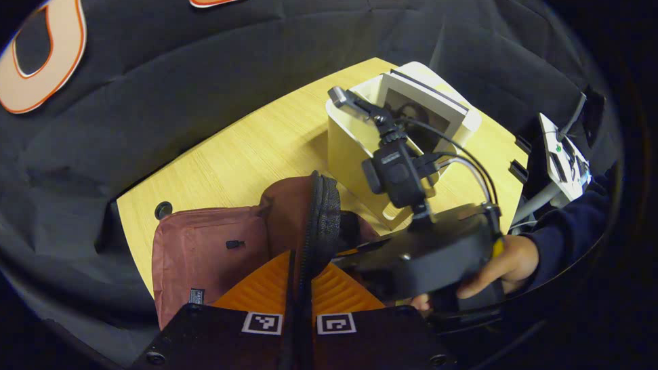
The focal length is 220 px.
the pale wood-grain tabletop seen at <241, 158> z distance from camera: 49.1 centimetres
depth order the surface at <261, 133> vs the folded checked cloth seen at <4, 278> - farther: not visible
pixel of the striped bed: not in view
the maroon fabric schoolbag seen at <200, 246> camera distance: 30.0 centimetres
distance camera to the surface at <121, 106>: 22.6 centimetres
